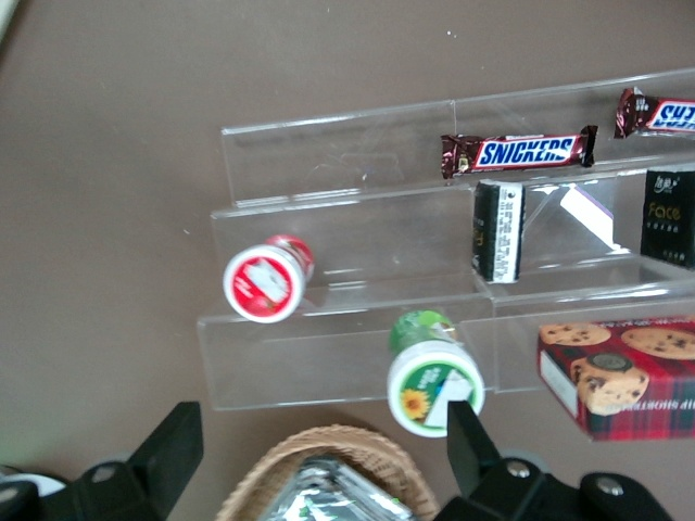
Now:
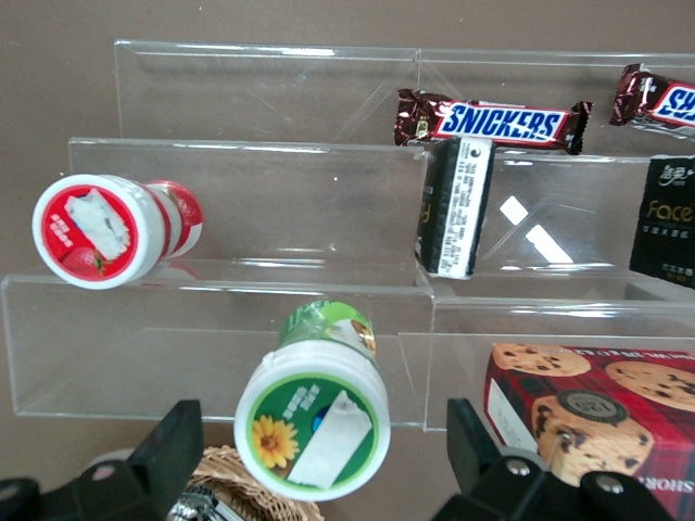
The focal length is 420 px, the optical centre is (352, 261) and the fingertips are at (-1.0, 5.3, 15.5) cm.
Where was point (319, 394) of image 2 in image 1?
[439, 372]
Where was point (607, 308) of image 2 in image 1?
[623, 292]
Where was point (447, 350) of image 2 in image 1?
[506, 333]
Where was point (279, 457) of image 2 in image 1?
[418, 413]
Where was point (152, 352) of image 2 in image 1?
[299, 358]
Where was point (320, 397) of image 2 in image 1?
[440, 374]
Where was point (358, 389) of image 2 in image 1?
[462, 367]
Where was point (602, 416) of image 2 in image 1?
[615, 368]
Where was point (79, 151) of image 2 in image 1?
[220, 222]
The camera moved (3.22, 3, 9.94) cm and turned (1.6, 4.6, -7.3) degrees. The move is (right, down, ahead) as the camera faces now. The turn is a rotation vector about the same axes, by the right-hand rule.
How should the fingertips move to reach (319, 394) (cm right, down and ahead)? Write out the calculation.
Same point in image 1: (439, 372)
Lens distortion: small
Corrected for the turn = (439, 372) rotated by (-1.6, -4.6, 7.3) degrees = (390, 391)
Parallax in x = 390 - 319 = 71 px
Pixels from centre = 390 - 352 = 38 px
Depth = (focal length * move right - pixels from centre * move ahead) / parallax = (420 * 3.22 - 38 * 9.94) / 71 = (1352.4 - 377.72) / 71 = 974.68 / 71 = 13.7 cm
Right of the camera = (x - centre x) * depth / focal length = (319 - 352) * 13.7 / 420 = -1.1 cm
Down from the camera = (y - centre y) * depth / focal length = (394 - 261) * 13.7 / 420 = 4.3 cm
From the fingertips = (right, down, depth) - fingertips = (-1.1, 4.3, 13.7) - (-1.0, 5.3, 15.5) = (-0.1, -1.0, -1.8) cm
Is that point where the fingertips would close? maybe
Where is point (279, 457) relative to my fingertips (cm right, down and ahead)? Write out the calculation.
Same point in image 1: (418, 413)
Lens distortion: small
Corrected for the turn = (418, 413) rotated by (-1.6, -4.6, 7.3) degrees = (364, 430)
Parallax in x = 364 - 279 = 85 px
Pixels from centre = 364 - 352 = 12 px
Depth = (focal length * move right - pixels from centre * move ahead) / parallax = (420 * 3.22 - 12 * 9.94) / 85 = (1352.4 - 119.28) / 85 = 1233.12 / 85 = 14.5 cm
Right of the camera = (x - centre x) * depth / focal length = (279 - 352) * 14.5 / 420 = -2.5 cm
Down from the camera = (y - centre y) * depth / focal length = (457 - 261) * 14.5 / 420 = 6.8 cm
From the fingertips = (right, down, depth) - fingertips = (-2.5, 6.8, 14.5) - (-1.0, 5.3, 15.5) = (-1.5, 1.5, -1.0) cm
Is that point where the fingertips would close? maybe
